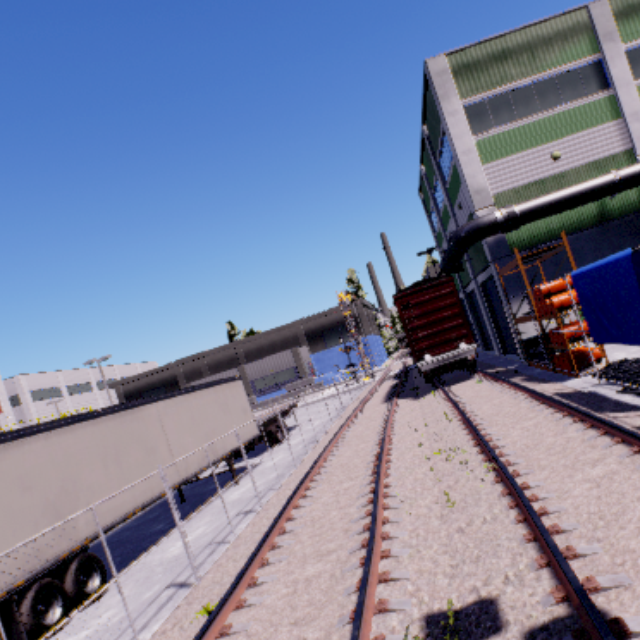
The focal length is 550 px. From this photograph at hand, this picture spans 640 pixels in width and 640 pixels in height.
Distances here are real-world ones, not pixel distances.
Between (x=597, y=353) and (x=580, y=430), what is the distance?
7.95m

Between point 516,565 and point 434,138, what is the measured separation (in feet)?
98.4

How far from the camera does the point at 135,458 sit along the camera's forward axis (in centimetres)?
1560

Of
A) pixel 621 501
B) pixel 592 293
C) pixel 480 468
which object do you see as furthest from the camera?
pixel 592 293

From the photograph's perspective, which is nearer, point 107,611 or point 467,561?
point 467,561

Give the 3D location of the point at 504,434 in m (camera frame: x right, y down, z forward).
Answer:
(4.21, 2.59, 11.85)

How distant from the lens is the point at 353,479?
1301 cm

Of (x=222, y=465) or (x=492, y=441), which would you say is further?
(x=222, y=465)

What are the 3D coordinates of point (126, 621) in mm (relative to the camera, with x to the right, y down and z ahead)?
(-3214, 5168, 9802)

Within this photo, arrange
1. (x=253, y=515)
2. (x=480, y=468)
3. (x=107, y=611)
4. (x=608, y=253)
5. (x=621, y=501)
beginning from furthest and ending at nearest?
(x=608, y=253) > (x=253, y=515) > (x=107, y=611) > (x=480, y=468) > (x=621, y=501)

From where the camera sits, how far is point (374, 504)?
9.32m

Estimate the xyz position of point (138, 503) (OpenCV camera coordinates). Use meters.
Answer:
(-4.58, 4.79, 15.03)

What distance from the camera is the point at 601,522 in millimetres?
5972

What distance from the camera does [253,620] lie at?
7.05 metres

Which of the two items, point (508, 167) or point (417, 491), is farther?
point (508, 167)

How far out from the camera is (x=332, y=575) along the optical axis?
7.52 m

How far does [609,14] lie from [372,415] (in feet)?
71.2

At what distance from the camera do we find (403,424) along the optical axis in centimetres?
1874

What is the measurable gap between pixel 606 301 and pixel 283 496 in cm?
918

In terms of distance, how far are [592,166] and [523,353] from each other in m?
9.55

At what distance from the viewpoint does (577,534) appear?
19.4ft

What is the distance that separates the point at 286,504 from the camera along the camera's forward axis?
465 inches

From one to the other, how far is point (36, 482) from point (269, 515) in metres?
4.74
